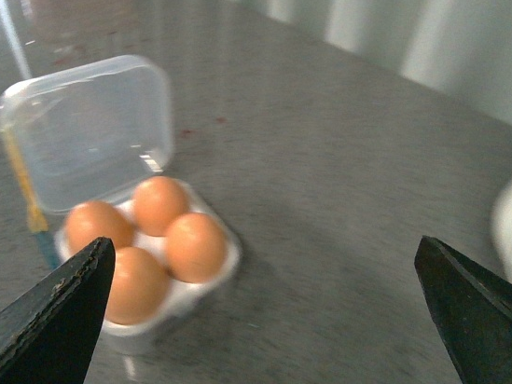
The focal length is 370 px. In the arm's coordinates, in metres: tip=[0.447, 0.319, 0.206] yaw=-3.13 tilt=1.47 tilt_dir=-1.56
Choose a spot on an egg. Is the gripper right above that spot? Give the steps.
Egg: pixel (195, 239)
Going straight down, the gripper lands: below the picture
Gap right in the picture ≈ -0.027 m
Gap up in the picture ≈ 0.089 m
Picture right, in the arm's axes = (cos(yaw), sin(yaw)) = (cos(-3.13), sin(-3.13)) = (-1.000, -0.012)
Picture up, in the arm's axes = (-sin(yaw), cos(yaw)) = (0.012, -1.000)
Move = gap right × picture right + gap up × picture up = -0.027 × (-1.000, -0.012) + 0.089 × (0.012, -1.000) = (0.028, -0.089) m
New position = tip + move = (0.447, 0.319) + (0.028, -0.089) = (0.475, 0.230) m
Length of the move = √(0.028² + (-0.089)²) = 0.093 m
Lined up (within 0.02 m)? 0.093 ≥ 0.02, so no
